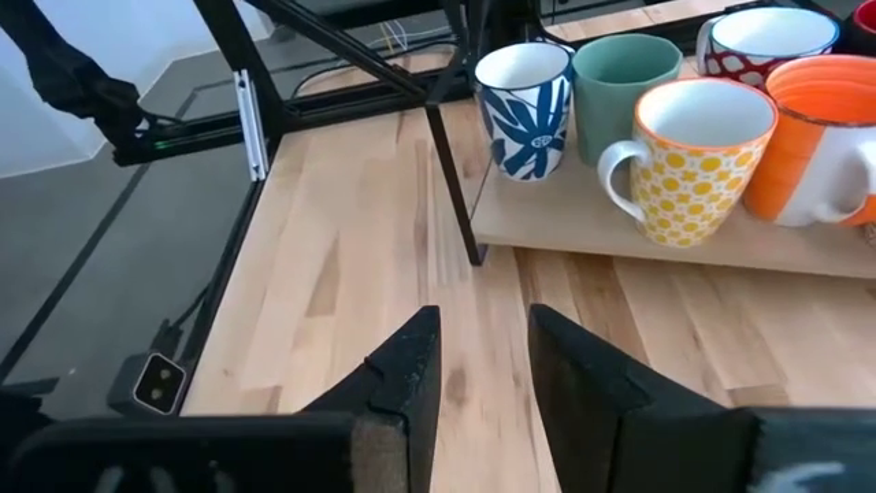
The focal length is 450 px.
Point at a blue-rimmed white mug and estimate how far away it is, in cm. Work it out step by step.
Pixel: (524, 73)
Edges: (522, 44), (531, 179)
Size in pixels = sqrt((531 - 522)^2 + (179 - 44)^2) = 135 px
Real size ≈ 12.3 cm
Distance = focal length * real size / size in pixels = 450 * 12.3 / 135 = 41.0 cm
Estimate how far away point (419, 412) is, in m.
0.069
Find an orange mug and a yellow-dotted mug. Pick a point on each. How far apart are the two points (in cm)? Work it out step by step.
Orange mug: at (813, 180), depth ≈ 29.6 cm
Yellow-dotted mug: at (706, 118), depth ≈ 31.6 cm
Difference across the image ≈ 7.7 cm
Depth difference = 31.6 - 29.6 = 2.0 cm
Straight-line distance = sqrt(difference across the image^2 + depth difference^2) = sqrt(7.7^2 + 2.0^2) = 8.0 cm
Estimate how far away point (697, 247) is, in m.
0.351
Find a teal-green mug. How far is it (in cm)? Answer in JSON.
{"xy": [627, 62], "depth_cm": 40.8}
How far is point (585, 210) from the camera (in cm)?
40.1
